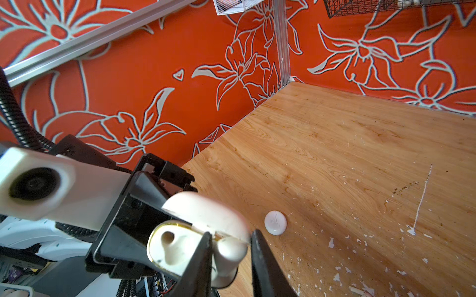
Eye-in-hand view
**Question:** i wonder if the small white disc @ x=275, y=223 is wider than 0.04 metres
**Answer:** Yes.

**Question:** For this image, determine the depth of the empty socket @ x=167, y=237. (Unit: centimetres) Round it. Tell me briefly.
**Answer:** The empty socket @ x=167, y=237 has a depth from the camera of 10 centimetres.

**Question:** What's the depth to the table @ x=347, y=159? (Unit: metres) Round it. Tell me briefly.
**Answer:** In this image, the depth of the table @ x=347, y=159 is roughly 0.45 metres.

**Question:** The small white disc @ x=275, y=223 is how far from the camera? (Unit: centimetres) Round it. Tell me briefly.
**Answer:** In this image, the depth of the small white disc @ x=275, y=223 is roughly 37 centimetres.

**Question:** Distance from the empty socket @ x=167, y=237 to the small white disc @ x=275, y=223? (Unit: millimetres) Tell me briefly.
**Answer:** Between the small white disc @ x=275, y=223 and the empty socket @ x=167, y=237, the distance is 329 millimetres.

